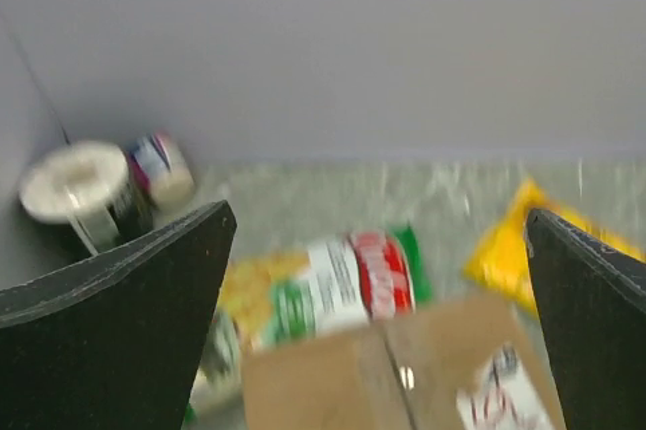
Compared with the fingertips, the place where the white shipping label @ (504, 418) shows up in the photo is lower.
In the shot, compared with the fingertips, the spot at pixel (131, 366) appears lower.
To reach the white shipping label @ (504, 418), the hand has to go right.
